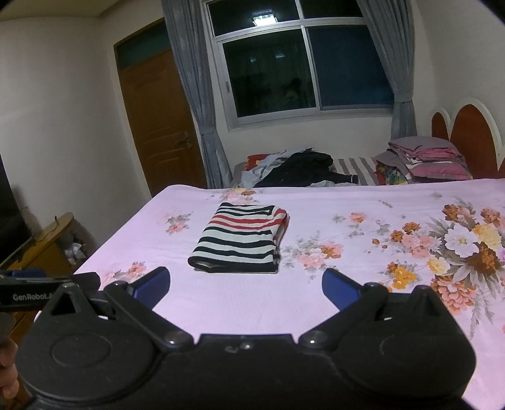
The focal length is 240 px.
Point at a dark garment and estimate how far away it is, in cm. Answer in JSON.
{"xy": [304, 168], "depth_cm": 153.0}
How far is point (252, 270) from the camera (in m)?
0.550
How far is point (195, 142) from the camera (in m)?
2.334
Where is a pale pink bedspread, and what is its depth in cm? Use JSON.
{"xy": [439, 235], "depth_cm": 49.1}
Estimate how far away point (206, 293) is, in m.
0.515
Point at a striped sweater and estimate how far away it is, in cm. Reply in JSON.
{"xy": [240, 238], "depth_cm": 60.8}
